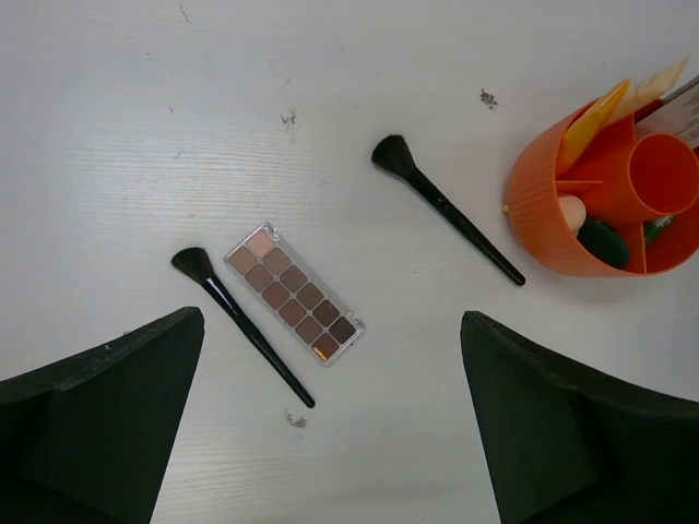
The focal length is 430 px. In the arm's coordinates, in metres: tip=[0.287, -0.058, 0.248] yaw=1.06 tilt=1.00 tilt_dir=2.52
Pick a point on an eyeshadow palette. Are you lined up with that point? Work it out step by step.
Eyeshadow palette: pixel (263, 259)
Where the gripper would land, going straight down: (293, 316)
Gap right in the image ~ -0.027 m
Gap up in the image ~ 0.050 m
Image right, in the arm's axes = (cos(yaw), sin(yaw)) = (cos(1.06), sin(1.06)) = (0.489, 0.872)
Image up, in the arm's axes = (-sin(yaw), cos(yaw)) = (-0.872, 0.489)
Move = gap right * image right + gap up * image up = -0.027 * (0.489, 0.872) + 0.050 * (-0.872, 0.489) = (-0.057, 0.001) m
New position = tip + move = (0.287, -0.058) + (-0.057, 0.001) = (0.230, -0.057) m
Length of the move = sqrt((-0.057)**2 + 0.001**2) = 0.057 m
Lined up (within 0.02 m)? 0.057 >= 0.02, so no
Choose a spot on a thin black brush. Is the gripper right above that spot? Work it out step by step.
Thin black brush: pixel (192, 262)
Where the gripper would land, going straight down: (293, 316)
Gap right in the image ~ -0.084 m
Gap up in the image ~ 0.044 m
Image right, in the arm's axes = (cos(yaw), sin(yaw)) = (cos(1.06), sin(1.06)) = (0.489, 0.872)
Image up, in the arm's axes = (-sin(yaw), cos(yaw)) = (-0.872, 0.489)
Move = gap right * image right + gap up * image up = -0.084 * (0.489, 0.872) + 0.044 * (-0.872, 0.489) = (-0.079, -0.052) m
New position = tip + move = (0.287, -0.058) + (-0.079, -0.052) = (0.208, -0.110) m
Length of the move = sqrt((-0.079)**2 + (-0.052)**2) = 0.095 m
Lined up (within 0.02 m)? 0.095 >= 0.02, so no
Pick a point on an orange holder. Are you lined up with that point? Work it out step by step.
Orange holder: pixel (647, 177)
Where the gripper would land, going straight down: (293, 316)
Gap right in the image ~ 0.281 m
Gap up in the image ~ 0.115 m
Image right, in the arm's axes = (cos(yaw), sin(yaw)) = (cos(1.06), sin(1.06)) = (0.489, 0.872)
Image up, in the arm's axes = (-sin(yaw), cos(yaw)) = (-0.872, 0.489)
Move = gap right * image right + gap up * image up = 0.281 * (0.489, 0.872) + 0.115 * (-0.872, 0.489) = (0.037, 0.301) m
New position = tip + move = (0.287, -0.058) + (0.037, 0.301) = (0.324, 0.243) m
Length of the move = sqrt(0.037**2 + 0.301**2) = 0.303 m
Lined up (within 0.02 m)? 0.303 >= 0.02, so no
